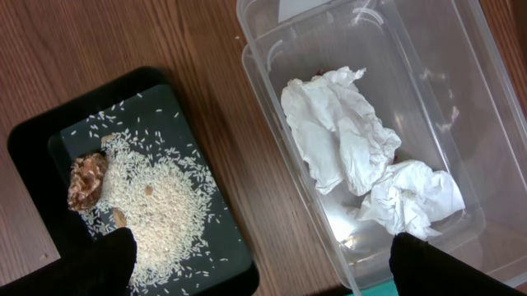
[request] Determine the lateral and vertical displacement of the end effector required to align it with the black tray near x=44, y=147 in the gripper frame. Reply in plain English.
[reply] The in-plane displacement from the gripper axis to the black tray near x=44, y=147 amounts to 25.9 cm left and 6.4 cm down.
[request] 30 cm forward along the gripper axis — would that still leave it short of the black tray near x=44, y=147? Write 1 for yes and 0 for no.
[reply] 0
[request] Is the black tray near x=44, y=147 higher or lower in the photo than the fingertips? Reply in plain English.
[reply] In the photo, the black tray near x=44, y=147 appears higher than the fingertips.
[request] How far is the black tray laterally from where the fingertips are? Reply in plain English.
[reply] The side offset from the fingertips to the black tray works out to 25.9 cm left.
